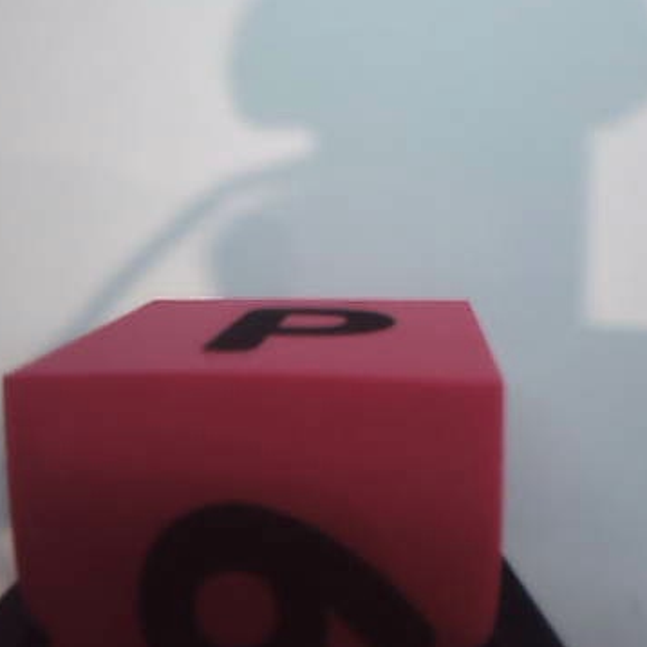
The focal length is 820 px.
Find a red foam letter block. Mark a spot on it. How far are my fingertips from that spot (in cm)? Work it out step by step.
Where the fingertips would meet: at (282, 556), depth ≈ 9.6 cm
Red foam letter block: at (253, 483), depth ≈ 7.8 cm
Ahead = object depth − fingertip depth = 7.8 − 9.6 = -1.8 cm
Right of the fingertips ≈ -0.1 cm
Down from the fingertips ≈ -1.4 cm
Straight-line distance = √(ahead² + right² + down²) = √((-1.8)² + (-0.1)² + (-1.4)²) = 2.3 cm
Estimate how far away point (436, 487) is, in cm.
7.9
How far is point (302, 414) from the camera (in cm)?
7.8
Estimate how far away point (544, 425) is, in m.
0.16
